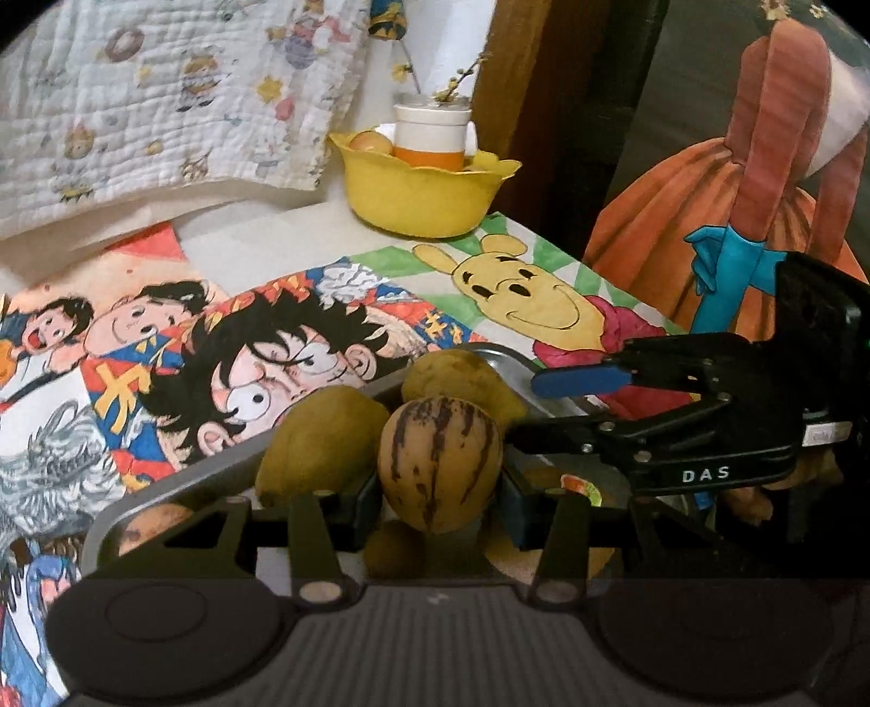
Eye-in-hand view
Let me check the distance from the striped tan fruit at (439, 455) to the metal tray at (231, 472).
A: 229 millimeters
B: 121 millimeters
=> B: 121 millimeters
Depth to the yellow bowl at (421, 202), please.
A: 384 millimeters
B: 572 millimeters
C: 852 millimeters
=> A: 384 millimeters
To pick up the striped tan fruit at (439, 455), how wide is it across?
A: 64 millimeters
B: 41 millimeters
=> B: 41 millimeters
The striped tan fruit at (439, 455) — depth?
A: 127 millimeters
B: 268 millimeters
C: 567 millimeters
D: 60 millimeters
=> A: 127 millimeters
